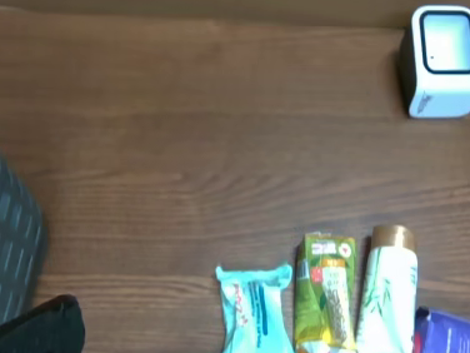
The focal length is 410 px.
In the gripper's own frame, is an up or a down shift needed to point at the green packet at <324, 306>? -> Move down.
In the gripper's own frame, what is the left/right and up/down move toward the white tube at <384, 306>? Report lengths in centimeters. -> To line the gripper up with the white tube at <384, 306> in its own frame, it should move 9.1 cm to the right and 21.0 cm down.
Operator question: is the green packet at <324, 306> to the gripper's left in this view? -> no
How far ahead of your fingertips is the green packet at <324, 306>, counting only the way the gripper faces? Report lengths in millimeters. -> 218 mm along the approach axis.
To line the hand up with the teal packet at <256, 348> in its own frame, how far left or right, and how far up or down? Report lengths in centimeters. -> Go 3.0 cm to the left and 23.6 cm down.
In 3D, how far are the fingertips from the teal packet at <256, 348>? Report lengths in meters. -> It's 0.308 m.
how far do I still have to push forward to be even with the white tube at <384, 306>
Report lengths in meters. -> The white tube at <384, 306> is 0.222 m ahead.
